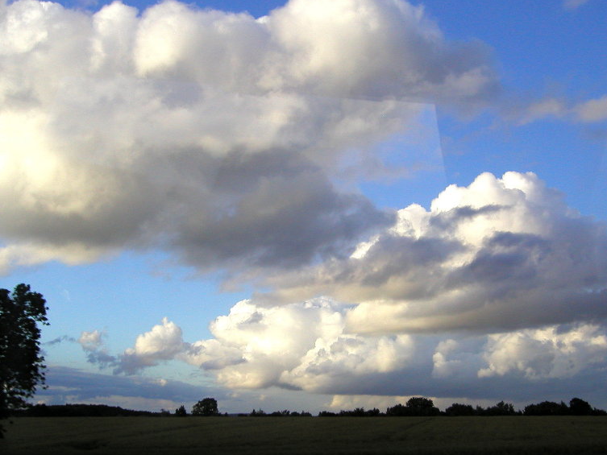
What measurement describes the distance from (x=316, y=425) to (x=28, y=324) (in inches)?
1396

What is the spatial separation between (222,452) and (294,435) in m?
12.8

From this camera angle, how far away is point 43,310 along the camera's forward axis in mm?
37842

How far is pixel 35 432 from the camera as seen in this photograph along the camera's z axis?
6073 cm

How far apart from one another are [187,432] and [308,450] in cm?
1973

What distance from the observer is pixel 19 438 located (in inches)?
2172

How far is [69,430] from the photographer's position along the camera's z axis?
6159 centimetres

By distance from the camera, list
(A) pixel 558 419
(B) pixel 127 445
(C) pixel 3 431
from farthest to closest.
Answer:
(A) pixel 558 419 > (B) pixel 127 445 > (C) pixel 3 431

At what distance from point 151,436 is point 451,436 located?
23.8m

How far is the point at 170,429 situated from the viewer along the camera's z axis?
62.9 meters

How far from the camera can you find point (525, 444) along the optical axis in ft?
137

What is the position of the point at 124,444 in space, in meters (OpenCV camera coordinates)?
(-13.02, 15.79, 48.42)

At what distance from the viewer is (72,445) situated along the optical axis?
160ft

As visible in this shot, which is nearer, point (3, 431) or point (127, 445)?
point (3, 431)

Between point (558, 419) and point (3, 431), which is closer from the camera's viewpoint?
point (3, 431)

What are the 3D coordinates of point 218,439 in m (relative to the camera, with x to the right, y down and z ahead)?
(-6.49, 16.13, 50.50)

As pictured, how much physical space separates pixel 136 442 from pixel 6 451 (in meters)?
8.86

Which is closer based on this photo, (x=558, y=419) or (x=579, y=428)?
(x=579, y=428)

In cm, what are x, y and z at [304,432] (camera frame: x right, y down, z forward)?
(7, 1746, 5655)

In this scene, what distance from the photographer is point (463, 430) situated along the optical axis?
56.2 metres

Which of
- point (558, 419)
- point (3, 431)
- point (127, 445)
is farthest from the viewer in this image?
point (558, 419)

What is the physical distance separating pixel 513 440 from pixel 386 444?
28.7 ft

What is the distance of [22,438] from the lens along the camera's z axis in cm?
5510
